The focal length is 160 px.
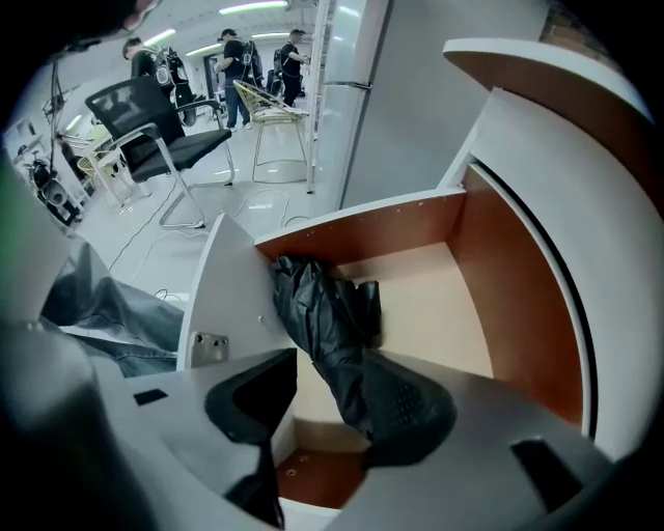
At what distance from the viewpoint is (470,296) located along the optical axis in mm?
169

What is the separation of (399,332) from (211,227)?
41.30 inches

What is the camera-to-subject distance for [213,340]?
102mm

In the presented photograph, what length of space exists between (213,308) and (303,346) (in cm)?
10.3

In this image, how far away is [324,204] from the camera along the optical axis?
0.617 metres

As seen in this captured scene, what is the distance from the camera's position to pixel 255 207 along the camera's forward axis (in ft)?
2.957

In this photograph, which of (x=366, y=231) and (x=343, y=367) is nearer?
(x=343, y=367)

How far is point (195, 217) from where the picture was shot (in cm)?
79.5

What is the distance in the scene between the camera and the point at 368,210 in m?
0.160

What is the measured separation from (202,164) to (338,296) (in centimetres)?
191.8

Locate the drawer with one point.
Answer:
(519, 302)

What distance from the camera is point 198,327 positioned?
0.321ft

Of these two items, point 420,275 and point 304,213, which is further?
point 304,213

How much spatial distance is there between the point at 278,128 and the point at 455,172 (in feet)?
8.204

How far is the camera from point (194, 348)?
85mm

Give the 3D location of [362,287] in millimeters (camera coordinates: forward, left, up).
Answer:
(167, -34, -20)

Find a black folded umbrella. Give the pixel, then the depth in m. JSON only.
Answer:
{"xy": [317, 306], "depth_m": 0.160}

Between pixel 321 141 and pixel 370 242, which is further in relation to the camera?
pixel 321 141

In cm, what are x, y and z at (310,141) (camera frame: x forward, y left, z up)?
(73.9, 11.4, 72.8)
